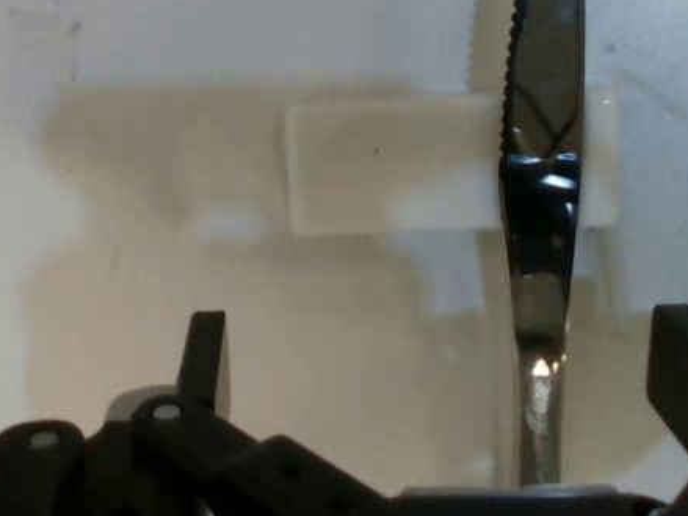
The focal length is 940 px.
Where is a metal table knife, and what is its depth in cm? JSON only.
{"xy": [544, 90], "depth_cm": 20.6}
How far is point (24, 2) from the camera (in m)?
0.238
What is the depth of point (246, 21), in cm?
23.0
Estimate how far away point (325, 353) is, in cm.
23.8
